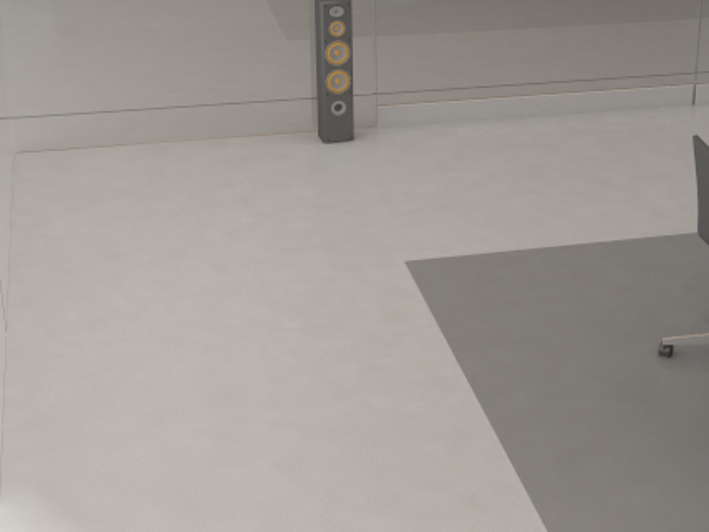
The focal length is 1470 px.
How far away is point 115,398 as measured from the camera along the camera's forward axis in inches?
197

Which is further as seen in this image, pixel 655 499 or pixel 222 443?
pixel 222 443

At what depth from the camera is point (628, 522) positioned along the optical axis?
426 centimetres

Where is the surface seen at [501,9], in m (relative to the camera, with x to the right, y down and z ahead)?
(0.72, -1.27, 7.21)

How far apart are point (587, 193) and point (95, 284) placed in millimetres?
2205

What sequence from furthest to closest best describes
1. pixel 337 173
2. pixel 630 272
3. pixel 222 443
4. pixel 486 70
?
1. pixel 486 70
2. pixel 337 173
3. pixel 630 272
4. pixel 222 443

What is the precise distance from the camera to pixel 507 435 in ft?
15.5

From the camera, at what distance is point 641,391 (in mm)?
4937

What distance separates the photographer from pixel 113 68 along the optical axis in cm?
700

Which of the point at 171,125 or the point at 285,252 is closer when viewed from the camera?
the point at 285,252

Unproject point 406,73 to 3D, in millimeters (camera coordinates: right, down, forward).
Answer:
(259, -952, 7265)

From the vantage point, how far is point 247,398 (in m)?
4.98

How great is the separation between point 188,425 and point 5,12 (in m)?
2.76

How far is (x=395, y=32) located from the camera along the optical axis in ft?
23.5

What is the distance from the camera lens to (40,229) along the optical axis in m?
6.28

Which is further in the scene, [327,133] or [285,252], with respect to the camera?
[327,133]

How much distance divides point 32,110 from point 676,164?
3.02 m

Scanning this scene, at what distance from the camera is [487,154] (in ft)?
23.0

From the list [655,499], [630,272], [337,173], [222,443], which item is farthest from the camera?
[337,173]

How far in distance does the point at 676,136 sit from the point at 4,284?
339 cm

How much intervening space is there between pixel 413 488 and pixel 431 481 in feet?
0.22

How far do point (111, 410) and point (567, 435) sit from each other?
4.88ft

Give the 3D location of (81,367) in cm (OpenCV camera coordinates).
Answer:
(-93, 34, 520)
